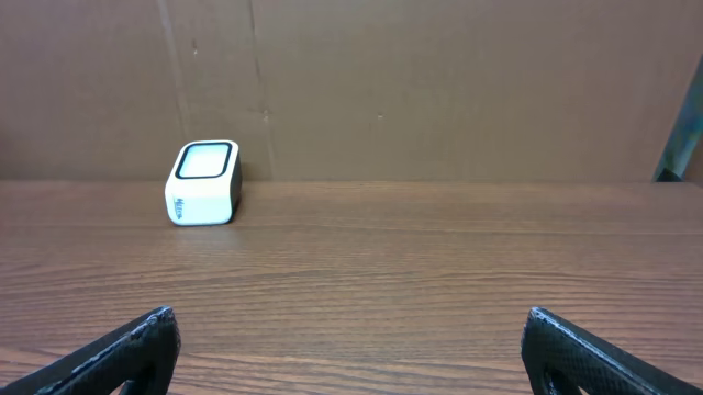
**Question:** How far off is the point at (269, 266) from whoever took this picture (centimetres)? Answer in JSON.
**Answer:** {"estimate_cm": 41.7}

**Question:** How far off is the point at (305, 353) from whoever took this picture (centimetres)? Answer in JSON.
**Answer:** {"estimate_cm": 30.4}

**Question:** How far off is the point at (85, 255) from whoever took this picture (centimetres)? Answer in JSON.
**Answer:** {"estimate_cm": 44.6}

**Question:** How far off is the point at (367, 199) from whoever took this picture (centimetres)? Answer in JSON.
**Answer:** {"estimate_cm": 57.3}

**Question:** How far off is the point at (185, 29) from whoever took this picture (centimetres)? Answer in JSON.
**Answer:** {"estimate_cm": 55.2}

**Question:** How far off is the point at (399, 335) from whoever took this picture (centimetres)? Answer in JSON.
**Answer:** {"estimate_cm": 32.0}

